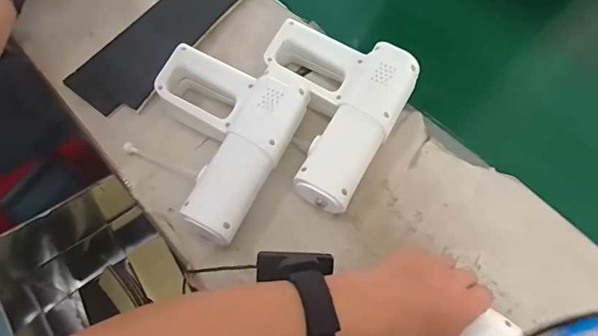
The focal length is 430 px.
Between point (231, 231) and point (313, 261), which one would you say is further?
point (231, 231)

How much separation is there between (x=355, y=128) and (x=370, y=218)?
10.5cm

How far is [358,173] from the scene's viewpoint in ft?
1.620

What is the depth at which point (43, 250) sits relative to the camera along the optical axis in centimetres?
96.0

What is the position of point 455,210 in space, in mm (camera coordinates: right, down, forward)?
(175, 48, 511)

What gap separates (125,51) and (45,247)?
60.7cm

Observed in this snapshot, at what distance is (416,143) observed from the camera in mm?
542

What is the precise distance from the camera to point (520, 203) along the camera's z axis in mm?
506

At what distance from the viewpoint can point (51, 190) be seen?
1272 mm

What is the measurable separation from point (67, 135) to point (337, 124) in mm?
621

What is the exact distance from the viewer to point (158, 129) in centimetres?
56.4

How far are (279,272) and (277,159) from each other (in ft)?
0.508

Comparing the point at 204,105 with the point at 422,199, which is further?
the point at 204,105

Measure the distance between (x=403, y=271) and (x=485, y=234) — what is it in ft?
0.510

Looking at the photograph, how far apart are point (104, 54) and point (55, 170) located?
2.573 ft

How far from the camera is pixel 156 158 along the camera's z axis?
1.793 ft

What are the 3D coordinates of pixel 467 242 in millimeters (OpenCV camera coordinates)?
(182, 81, 496)

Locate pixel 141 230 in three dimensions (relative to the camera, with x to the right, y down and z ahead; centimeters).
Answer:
(-44.7, 17.7, 119.3)

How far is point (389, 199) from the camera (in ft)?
1.693

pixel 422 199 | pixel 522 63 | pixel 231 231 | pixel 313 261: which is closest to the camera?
pixel 313 261

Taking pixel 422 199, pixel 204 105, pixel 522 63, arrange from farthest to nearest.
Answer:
1. pixel 522 63
2. pixel 204 105
3. pixel 422 199

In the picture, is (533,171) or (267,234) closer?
(267,234)

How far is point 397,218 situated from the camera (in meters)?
0.508
